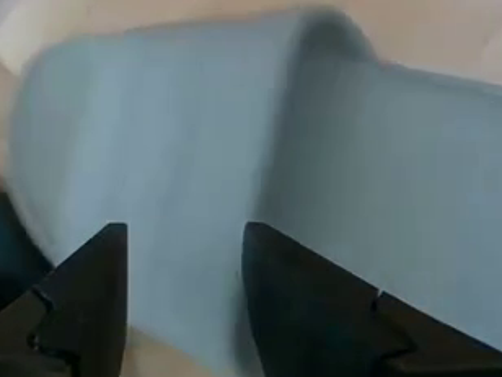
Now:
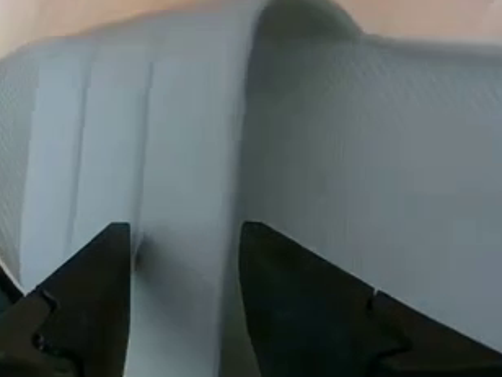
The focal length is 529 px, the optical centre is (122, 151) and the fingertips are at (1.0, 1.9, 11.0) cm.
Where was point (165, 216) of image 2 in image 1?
[191, 206]
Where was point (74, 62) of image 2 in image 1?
[121, 59]
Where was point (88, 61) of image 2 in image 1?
[135, 59]
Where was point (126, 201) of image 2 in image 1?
[159, 190]
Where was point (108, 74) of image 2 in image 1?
[153, 72]
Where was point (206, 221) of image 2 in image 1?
[231, 212]
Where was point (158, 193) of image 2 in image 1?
[190, 183]
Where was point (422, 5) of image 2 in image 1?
[432, 40]
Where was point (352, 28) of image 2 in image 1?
[370, 53]
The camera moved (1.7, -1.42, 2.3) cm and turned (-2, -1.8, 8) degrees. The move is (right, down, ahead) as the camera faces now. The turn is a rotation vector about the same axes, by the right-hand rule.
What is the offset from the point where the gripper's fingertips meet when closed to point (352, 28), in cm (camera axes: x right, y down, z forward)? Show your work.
In image 1: (370, 53)
Lens distortion: small
Corrected for the turn = (370, 53) rotated by (2, 1.8, -8) degrees = (375, -3)
Shift in y = -3 - 28 = -31 px
Pixels from centre = -3 - 151 = -154 px
Depth = (focal length · move down - pixels from centre · move ahead) / shift = (529 · (-1.42) - (-154) · 2.3) / (-31) = (-751.18 - (-354.2)) / (-31) = -396.98 / (-31) = 12.8 cm
Right of the camera = (x - centre x) · depth / focal length = (352 - 122) · 12.8 / 529 = 5.6 cm
Down from the camera = (y - centre y) · depth / focal length = (28 - 151) · 12.8 / 529 = -3.0 cm
From the fingertips = (right, down, depth) - fingertips = (5.6, -3.0, 12.8) - (1.0, 1.9, 11.0) = (4.6, -4.9, 1.8) cm
Between the fingers? no
